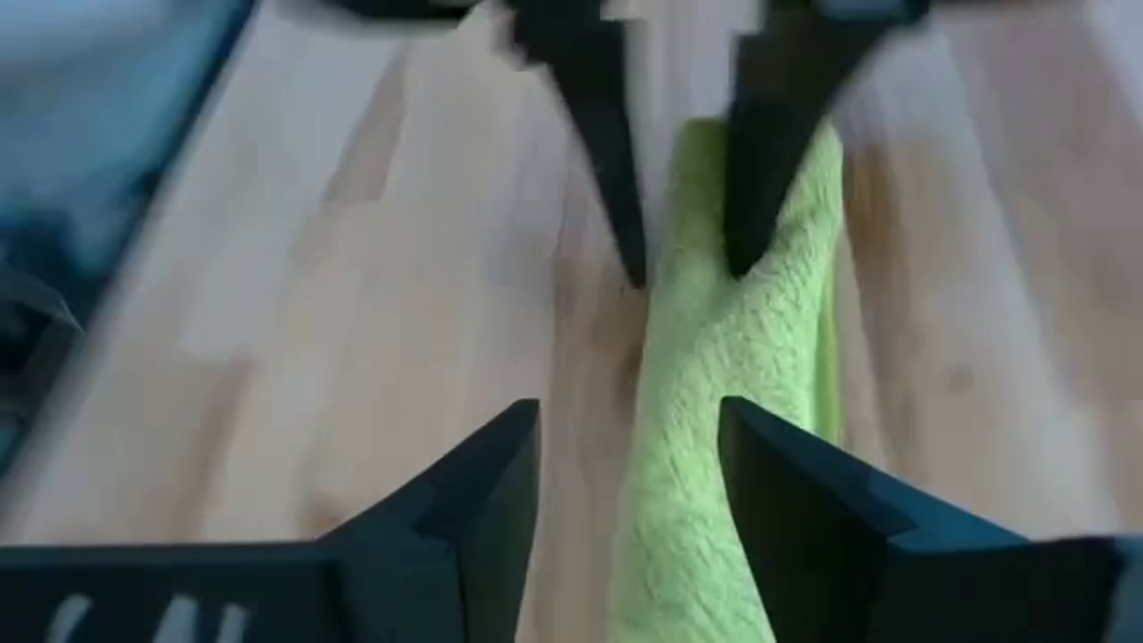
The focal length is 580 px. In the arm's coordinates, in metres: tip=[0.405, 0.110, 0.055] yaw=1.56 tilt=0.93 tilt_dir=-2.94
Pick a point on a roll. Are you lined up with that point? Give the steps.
Roll: pixel (704, 483)
Spot straight below the gripper: (666, 487)
Error right in the picture ≈ 0.010 m
Error up in the picture ≈ 0.000 m
Picture right, in the arm's axes = (cos(yaw), sin(yaw)) = (cos(1.56), sin(1.56)) = (0.011, 1.000)
Picture up, in the arm's axes = (-sin(yaw), cos(yaw)) = (-1.000, 0.011)
Move = error right · picture right + error up · picture up = 0.010 · (0.011, 1.000) + 0.000 · (-1.000, 0.011) = (0.000, 0.010) m
Target = tip + move = (0.405, 0.110) + (0.000, 0.010) = (0.405, 0.120) m
Length of the move = √(0.000² + 0.010²) = 0.010 m
Lined up (within 0.02 m)? 0.010 < 0.02, so yes
